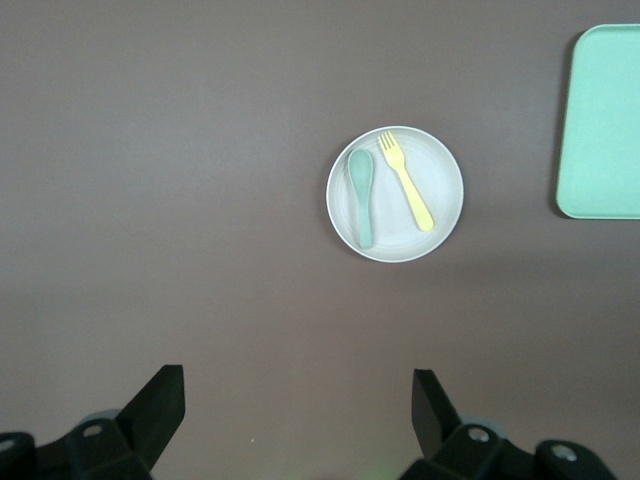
**Question:** I want to know how far the spoon at (361, 162) is from the plate at (432, 167).
[a] 11 cm
[b] 21 cm
**Answer:** a

**Question:** Planning a pinch grasp on the plate at (432, 167): how wide is it?
[a] 6 cm
[b] 20 cm
[c] 37 cm
[d] 11 cm
**Answer:** b

